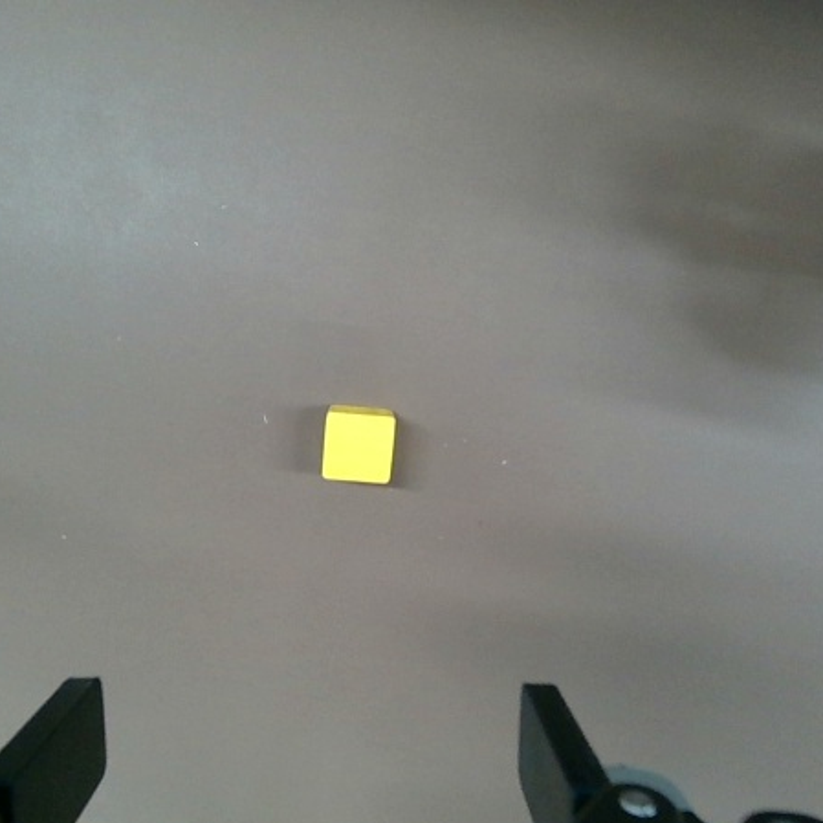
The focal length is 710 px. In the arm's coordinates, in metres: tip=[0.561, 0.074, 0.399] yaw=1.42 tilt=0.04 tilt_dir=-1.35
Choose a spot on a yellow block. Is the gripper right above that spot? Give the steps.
Yellow block: at (358, 435)
Where the gripper would land: (363, 461)
Error right in the picture ≈ -0.004 m
Error up in the picture ≈ 0.020 m
Picture right, in the arm's axes = (cos(yaw), sin(yaw)) = (cos(1.42), sin(1.42)) = (0.150, 0.989)
Picture up, in the arm's axes = (-sin(yaw), cos(yaw)) = (-0.989, 0.150)
Move = error right · picture right + error up · picture up = -0.004 · (0.150, 0.989) + 0.020 · (-0.989, 0.150) = (-0.020, -0.001) m
Goal = tip + move = (0.561, 0.074) + (-0.020, -0.001) = (0.541, 0.073) m
Distance to move = √((-0.020)² + (-0.001)²) = 0.02002 m
Lined up (within 0.02 m)? 0.02002 ≥ 0.02, so no
